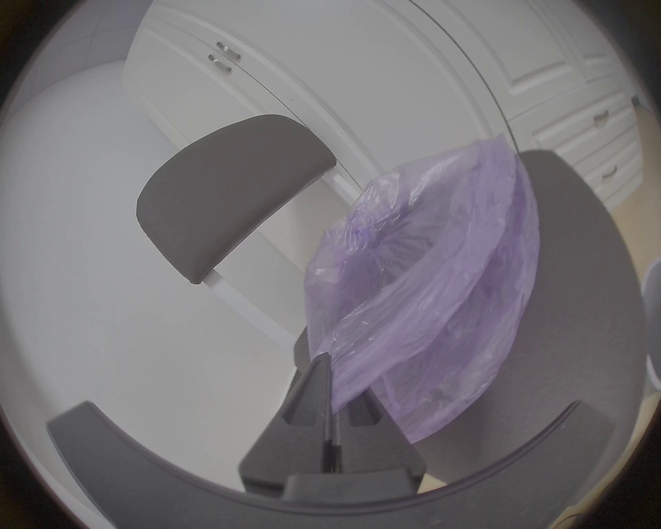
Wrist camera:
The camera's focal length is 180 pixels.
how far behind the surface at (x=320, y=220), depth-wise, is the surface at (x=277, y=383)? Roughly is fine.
The surface at (x=277, y=383) is farther by 12 cm.

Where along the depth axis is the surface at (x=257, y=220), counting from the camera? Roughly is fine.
I'd say 27 cm.

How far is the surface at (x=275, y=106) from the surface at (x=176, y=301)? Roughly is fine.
They're about 69 cm apart.

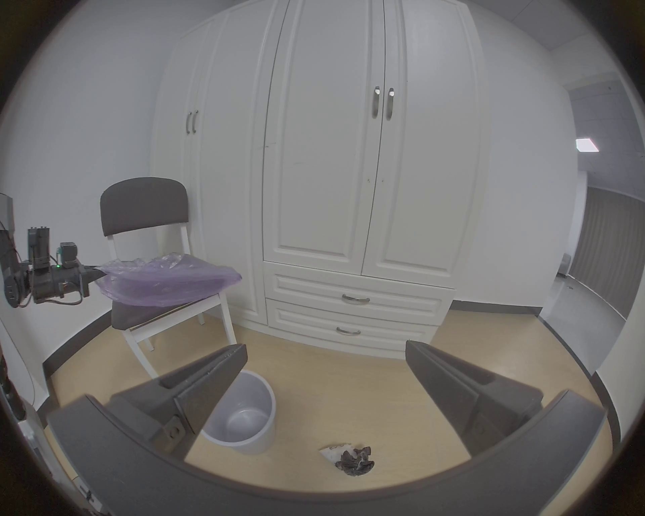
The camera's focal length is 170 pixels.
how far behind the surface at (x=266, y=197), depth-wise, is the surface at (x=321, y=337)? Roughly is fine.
The surface at (x=321, y=337) is farther by 19 cm.

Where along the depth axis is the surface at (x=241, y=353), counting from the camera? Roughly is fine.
I'd say 8 cm.

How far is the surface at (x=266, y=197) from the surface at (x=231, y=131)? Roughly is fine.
They're about 31 cm apart.

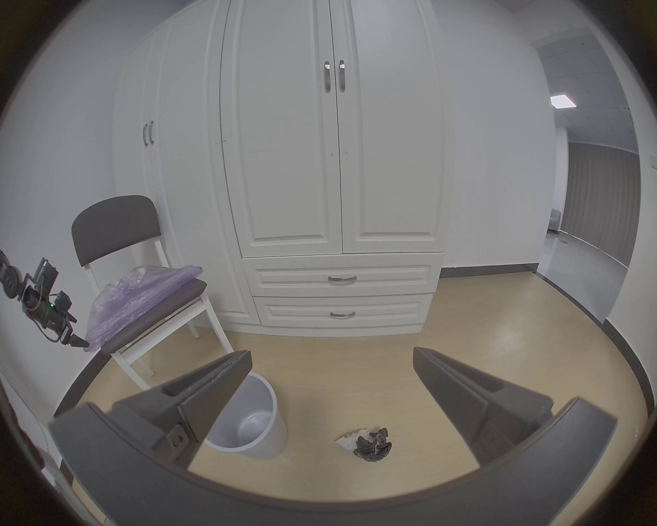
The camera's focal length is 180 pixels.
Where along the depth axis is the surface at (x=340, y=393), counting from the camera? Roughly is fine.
I'd say 58 cm.

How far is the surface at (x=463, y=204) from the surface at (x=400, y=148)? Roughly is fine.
They're about 90 cm apart.

